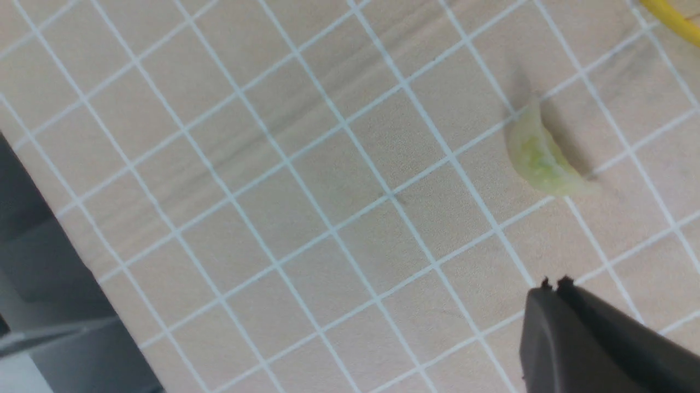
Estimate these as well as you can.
(1) Which is closest to the camera between the surface at (232, 92) and the surface at (54, 302)?
Solution: surface at (232, 92)
(2) Which is closest to the camera between the surface at (2, 339) and the surface at (538, 173)?
Solution: surface at (538, 173)
(3) Distance of the surface at (281, 97) from the lens in cm? Just the number.
Solution: 28.8
(4) How far is the surface at (343, 183) from where the picture was taken in cm? Just the number.
Solution: 29.0
(5) Find the depth of the surface at (95, 260). In cm, please. Just the number.
Solution: 30.8
